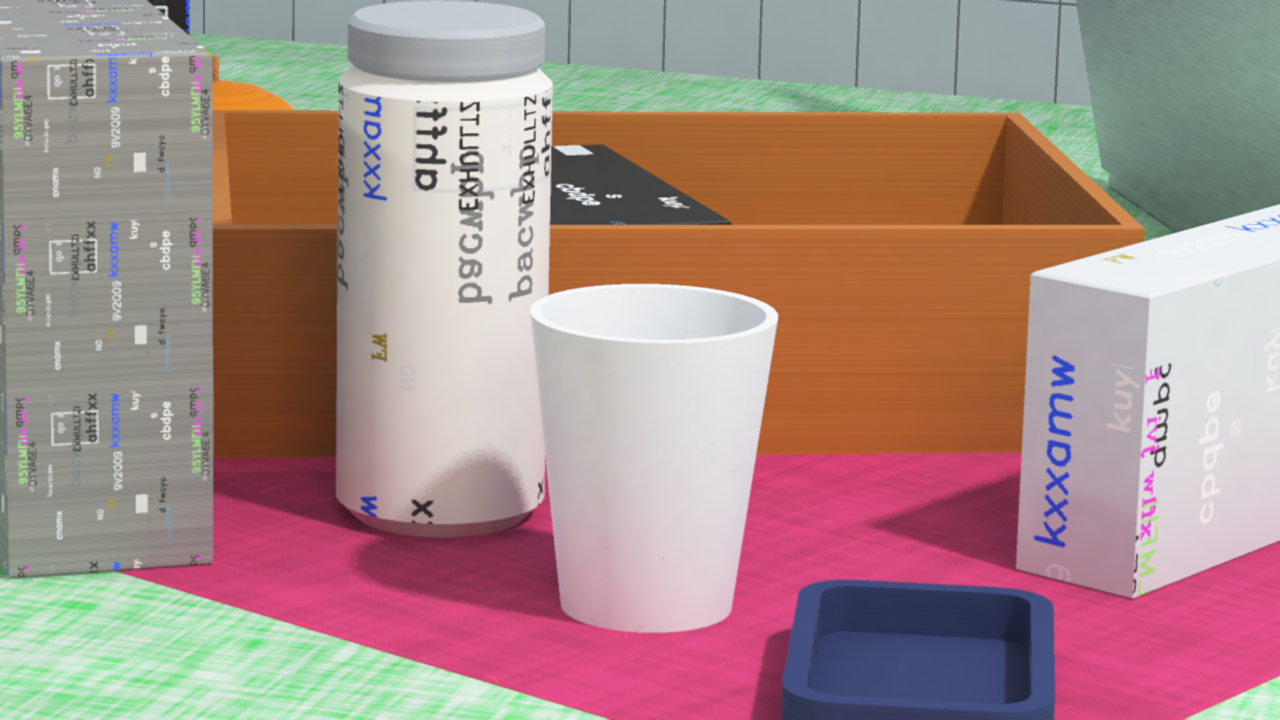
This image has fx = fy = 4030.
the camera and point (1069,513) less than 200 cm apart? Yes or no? yes
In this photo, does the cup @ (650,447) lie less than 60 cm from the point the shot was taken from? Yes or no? no
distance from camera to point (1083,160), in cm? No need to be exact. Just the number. 180
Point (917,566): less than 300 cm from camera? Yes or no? yes
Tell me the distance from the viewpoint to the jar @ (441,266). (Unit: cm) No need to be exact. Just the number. 118
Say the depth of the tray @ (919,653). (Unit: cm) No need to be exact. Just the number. 111
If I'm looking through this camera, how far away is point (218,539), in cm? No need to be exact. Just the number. 120
